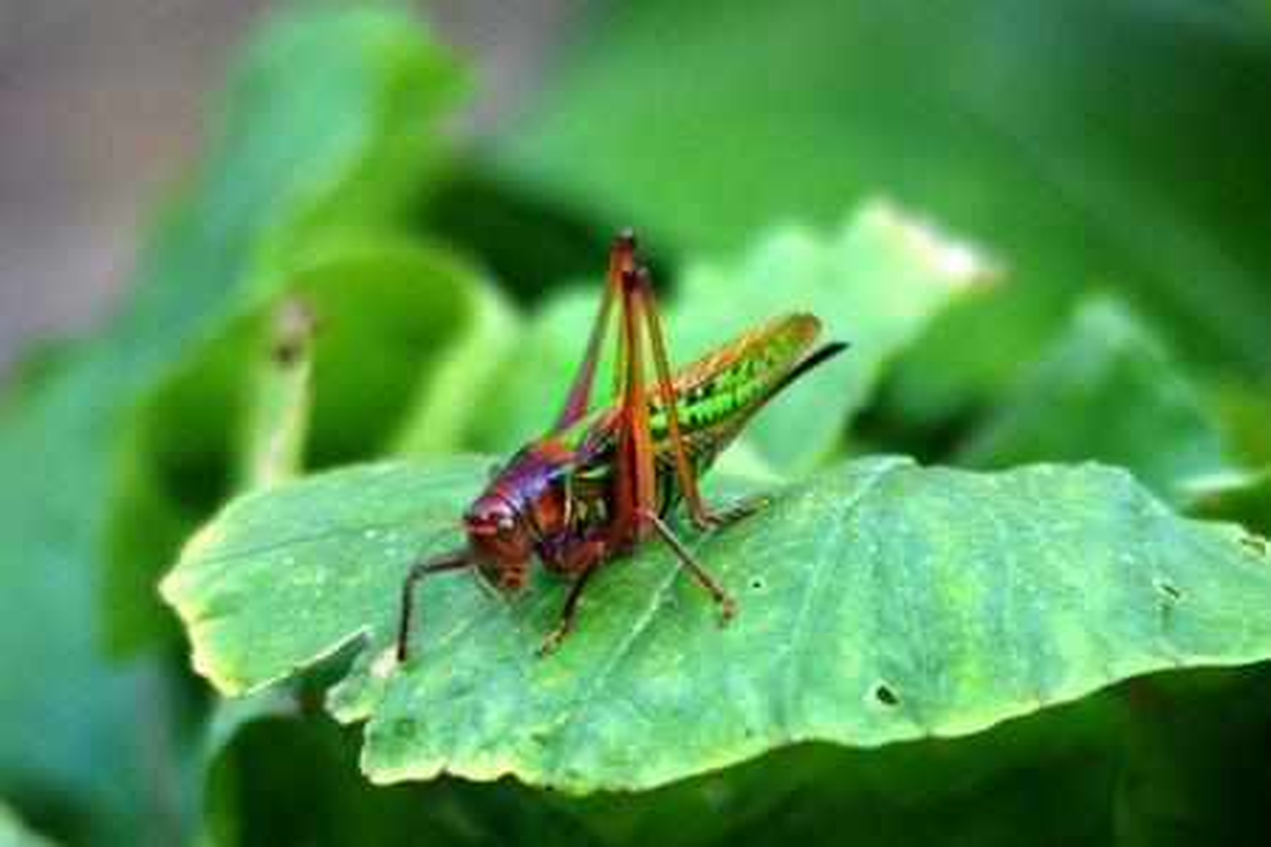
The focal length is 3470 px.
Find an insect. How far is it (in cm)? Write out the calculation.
Pixel: (625, 453)
Endpoints: (399, 656), (812, 317)
Size in the image = √((812 - 399)² + (656 - 317)²) = 534 px
Real size ≈ 3.2 cm
Distance = focal length · real size / size in the image = 3470 · 3.2 / 534 = 20.8 cm
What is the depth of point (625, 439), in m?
0.208
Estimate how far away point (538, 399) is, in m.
0.257
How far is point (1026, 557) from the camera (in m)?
0.191
